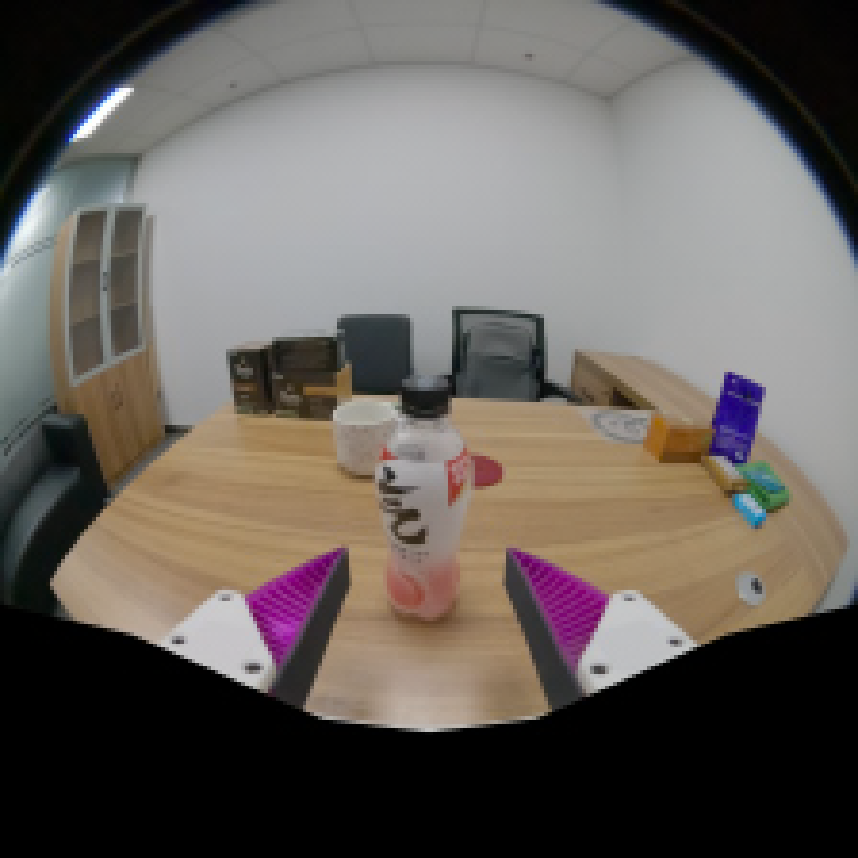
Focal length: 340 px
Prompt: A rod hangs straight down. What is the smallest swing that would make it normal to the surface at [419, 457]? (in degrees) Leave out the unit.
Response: 57

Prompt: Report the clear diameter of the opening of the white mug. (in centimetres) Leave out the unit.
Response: 8.4

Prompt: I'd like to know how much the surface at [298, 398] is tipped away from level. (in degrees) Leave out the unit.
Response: 90

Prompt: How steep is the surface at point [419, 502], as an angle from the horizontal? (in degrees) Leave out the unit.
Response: 86

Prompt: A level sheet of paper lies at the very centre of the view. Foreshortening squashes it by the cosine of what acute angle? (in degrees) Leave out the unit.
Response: 64

